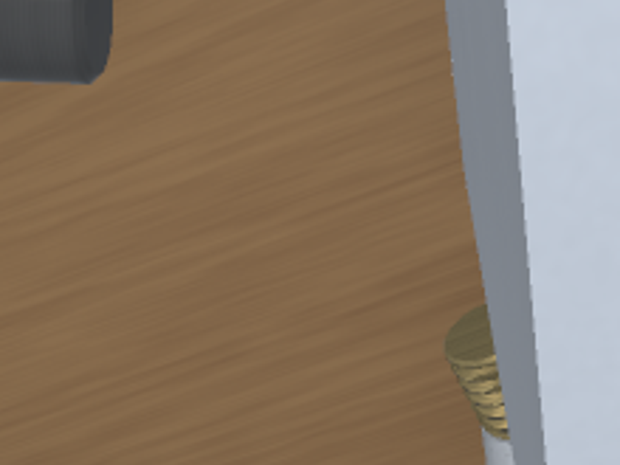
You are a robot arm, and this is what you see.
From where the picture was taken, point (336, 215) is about 13.2 centimeters away.
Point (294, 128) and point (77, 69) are 2.7 centimeters apart.
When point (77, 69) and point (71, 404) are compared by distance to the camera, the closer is point (77, 69).
